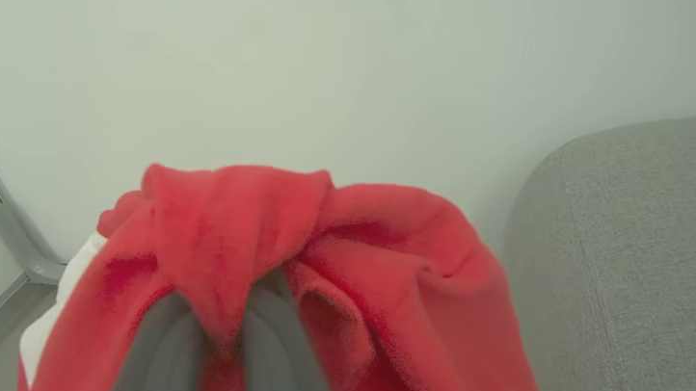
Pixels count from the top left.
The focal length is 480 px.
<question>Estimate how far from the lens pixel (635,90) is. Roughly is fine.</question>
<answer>around 514 mm</answer>
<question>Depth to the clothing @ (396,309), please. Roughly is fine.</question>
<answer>around 87 mm</answer>
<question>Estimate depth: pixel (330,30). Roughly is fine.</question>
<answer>around 529 mm</answer>
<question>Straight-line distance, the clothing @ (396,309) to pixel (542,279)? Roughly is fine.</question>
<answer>around 328 mm</answer>
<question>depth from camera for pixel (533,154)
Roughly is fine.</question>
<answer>around 572 mm</answer>
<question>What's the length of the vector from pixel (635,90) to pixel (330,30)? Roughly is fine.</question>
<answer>around 302 mm</answer>
